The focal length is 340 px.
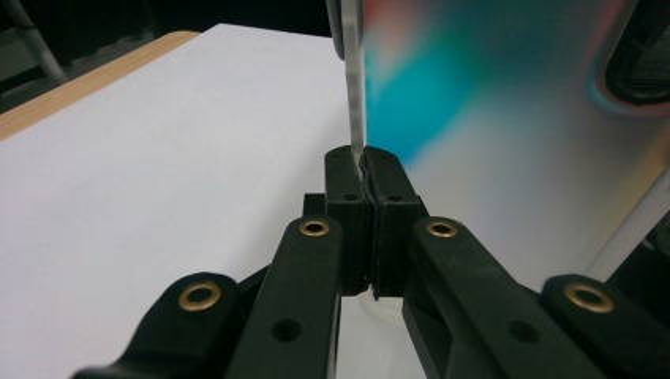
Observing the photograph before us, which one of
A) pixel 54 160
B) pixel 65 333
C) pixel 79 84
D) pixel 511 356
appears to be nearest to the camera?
pixel 511 356

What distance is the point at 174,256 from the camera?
227 mm

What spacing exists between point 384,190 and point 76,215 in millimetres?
265

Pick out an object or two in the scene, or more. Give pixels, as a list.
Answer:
- case (492, 119)

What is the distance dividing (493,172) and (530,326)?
3.25 inches

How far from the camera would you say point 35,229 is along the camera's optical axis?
0.244 m

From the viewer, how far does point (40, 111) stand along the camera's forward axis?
1.307 feet

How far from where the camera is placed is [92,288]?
210 mm

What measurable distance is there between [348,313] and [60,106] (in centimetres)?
42.9

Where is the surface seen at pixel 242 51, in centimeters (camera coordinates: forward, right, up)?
(46.4, -12.6, 18.8)

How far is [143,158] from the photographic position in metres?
0.302

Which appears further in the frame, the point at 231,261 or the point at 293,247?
the point at 231,261

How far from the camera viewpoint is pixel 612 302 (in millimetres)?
59

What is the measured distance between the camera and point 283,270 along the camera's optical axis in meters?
0.064

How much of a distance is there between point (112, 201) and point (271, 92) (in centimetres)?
19.6

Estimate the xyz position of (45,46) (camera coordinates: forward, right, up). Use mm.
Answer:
(1391, -1185, 586)

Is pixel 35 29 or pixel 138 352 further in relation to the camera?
pixel 35 29

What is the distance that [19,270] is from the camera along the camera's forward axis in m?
0.220
